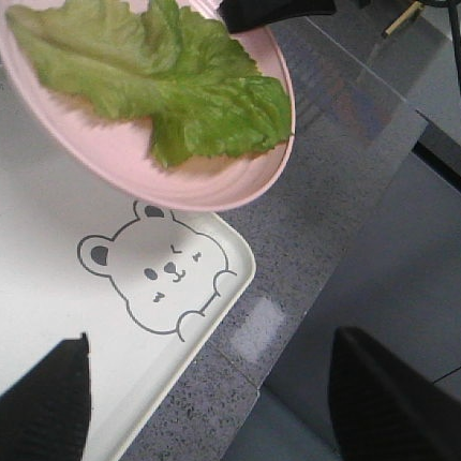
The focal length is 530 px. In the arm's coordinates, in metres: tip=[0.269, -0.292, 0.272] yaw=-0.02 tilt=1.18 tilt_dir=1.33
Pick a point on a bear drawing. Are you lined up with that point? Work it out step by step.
Bear drawing: pixel (158, 281)
Going straight down, the gripper lands: below the image
Error right in the image ≈ 0.060 m
Error up in the image ≈ 0.165 m
Image right, in the arm's axes = (cos(yaw), sin(yaw)) = (cos(-0.02), sin(-0.02)) = (1.000, -0.020)
Image up, in the arm's axes = (-sin(yaw), cos(yaw)) = (0.020, 1.000)
Move = error right × image right + error up × image up = 0.060 × (1.000, -0.020) + 0.165 × (0.020, 1.000) = (0.063, 0.164) m
Target = tip + move = (0.269, -0.292) + (0.063, 0.164) = (0.332, -0.128) m
Distance to move = √(0.063² + 0.164²) = 0.176 m
Lined up (within 0.02 m)? 0.176 ≥ 0.02, so no
